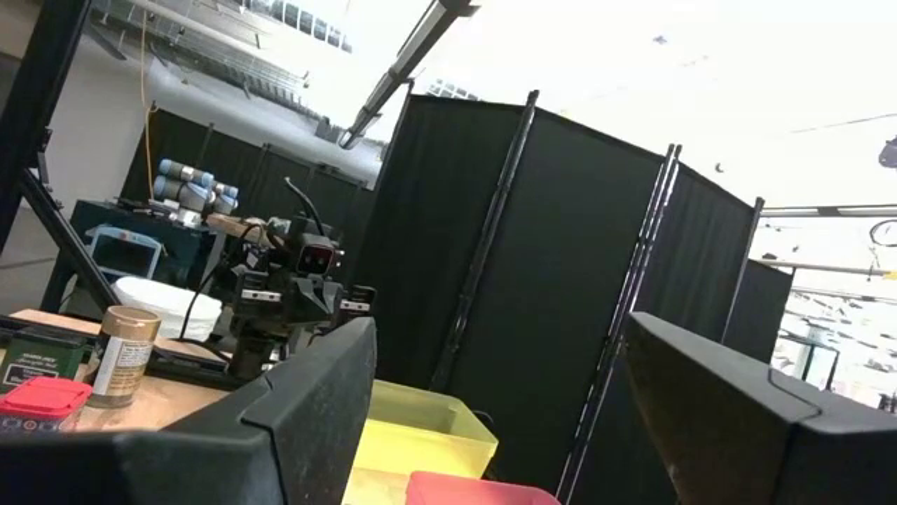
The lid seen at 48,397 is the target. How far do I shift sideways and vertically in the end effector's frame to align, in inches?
Left by 13.6 inches; down by 7.3 inches.
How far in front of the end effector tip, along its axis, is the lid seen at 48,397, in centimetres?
21.2 centimetres.
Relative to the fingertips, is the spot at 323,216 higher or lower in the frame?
Higher.
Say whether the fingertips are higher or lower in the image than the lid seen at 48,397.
Higher.
